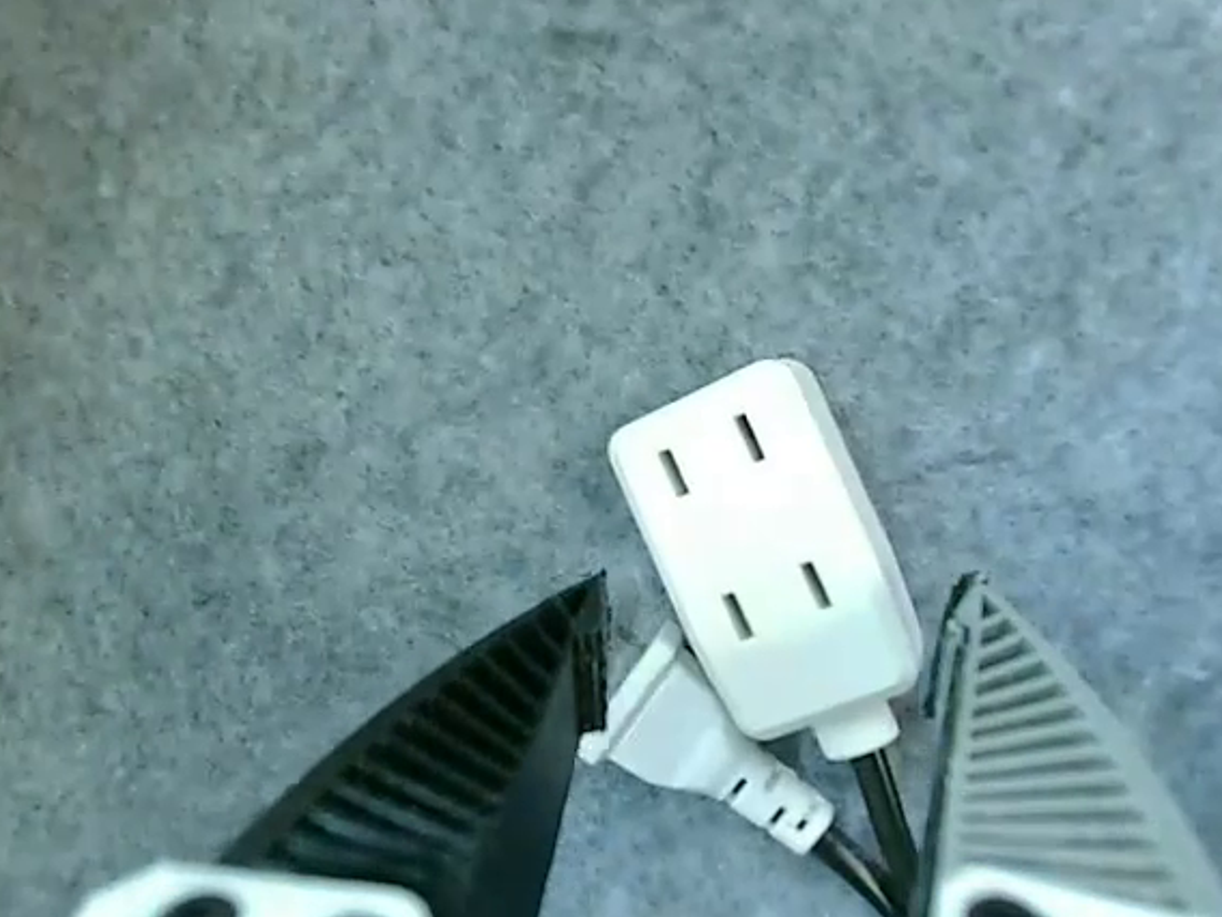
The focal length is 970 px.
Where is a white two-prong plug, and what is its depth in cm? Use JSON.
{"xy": [670, 732], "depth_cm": 15.3}
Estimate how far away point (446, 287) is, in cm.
16.7
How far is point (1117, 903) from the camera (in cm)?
7.4
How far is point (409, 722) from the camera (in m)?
0.102
